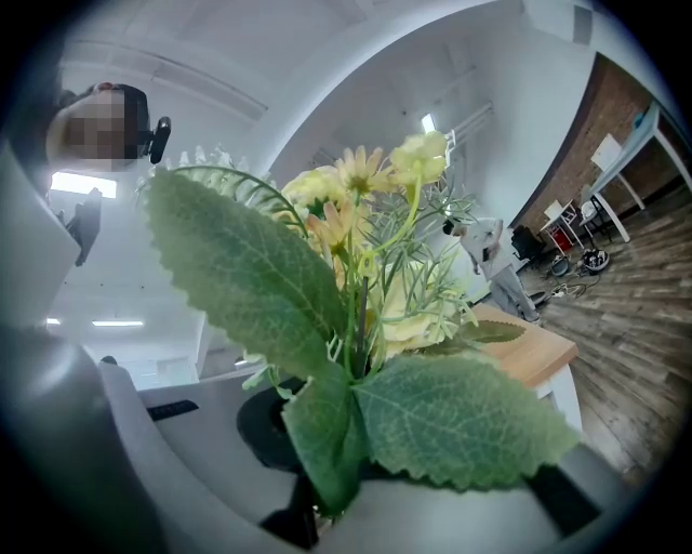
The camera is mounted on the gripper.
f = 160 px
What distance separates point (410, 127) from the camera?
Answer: Approx. 2.201 meters.
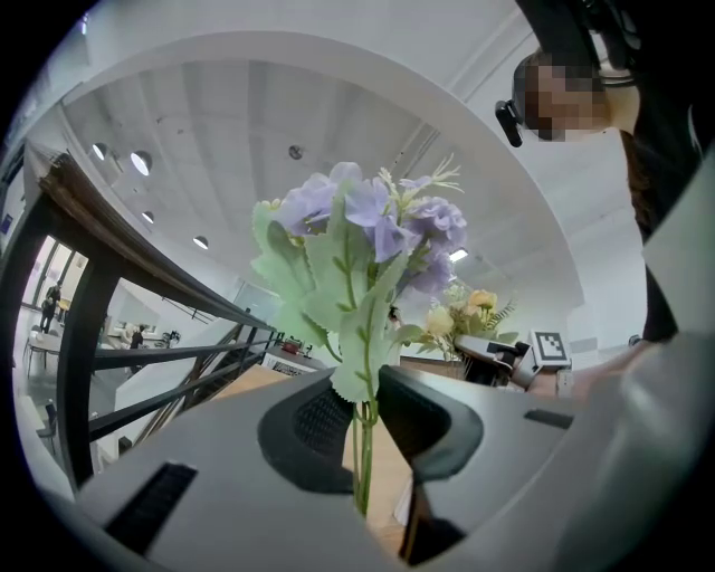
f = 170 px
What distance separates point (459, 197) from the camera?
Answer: Approx. 2.148 meters.
